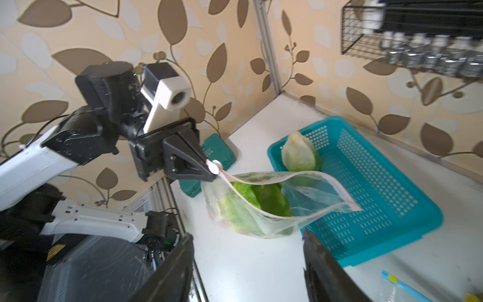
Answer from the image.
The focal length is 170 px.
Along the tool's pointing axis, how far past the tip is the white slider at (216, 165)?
That'd be 13.3 cm.
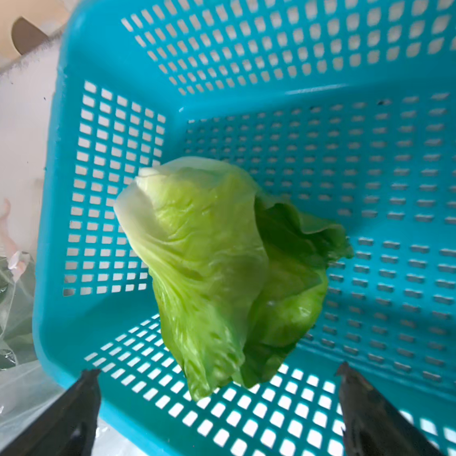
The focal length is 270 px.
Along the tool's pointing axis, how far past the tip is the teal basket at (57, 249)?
That'd be 12.6 cm.
